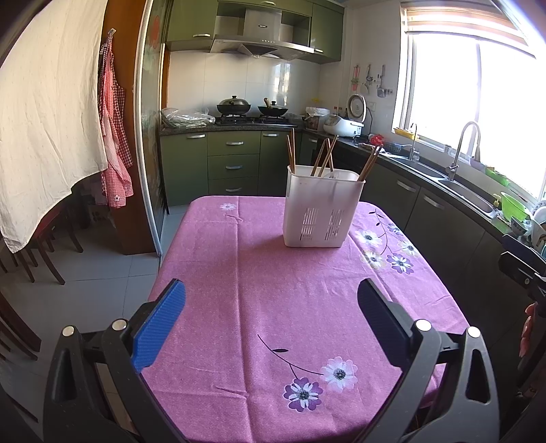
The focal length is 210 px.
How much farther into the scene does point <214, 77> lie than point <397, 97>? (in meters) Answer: by 0.42 m
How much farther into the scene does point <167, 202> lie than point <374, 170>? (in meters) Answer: by 0.66 m
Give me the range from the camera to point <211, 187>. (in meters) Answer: About 1.85 m.
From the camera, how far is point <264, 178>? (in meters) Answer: About 1.98 m from the camera.
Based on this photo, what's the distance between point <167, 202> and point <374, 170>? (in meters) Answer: They're about 1.71 m apart.
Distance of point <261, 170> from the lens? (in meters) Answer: That's 1.92 m.
